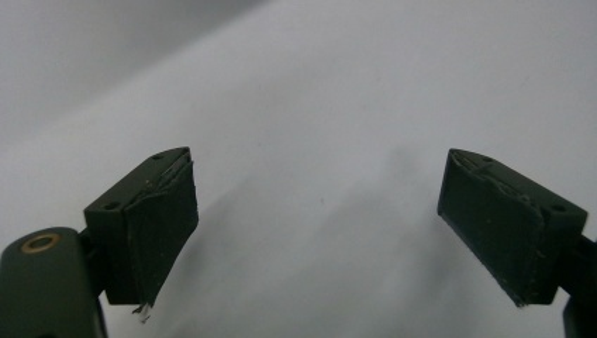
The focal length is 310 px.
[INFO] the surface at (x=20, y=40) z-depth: 15.1 centimetres
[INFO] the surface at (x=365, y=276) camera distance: 10.5 centimetres
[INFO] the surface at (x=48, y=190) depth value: 11.7 centimetres
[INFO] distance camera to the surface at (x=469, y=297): 10.3 centimetres
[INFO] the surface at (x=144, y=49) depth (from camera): 14.8 centimetres
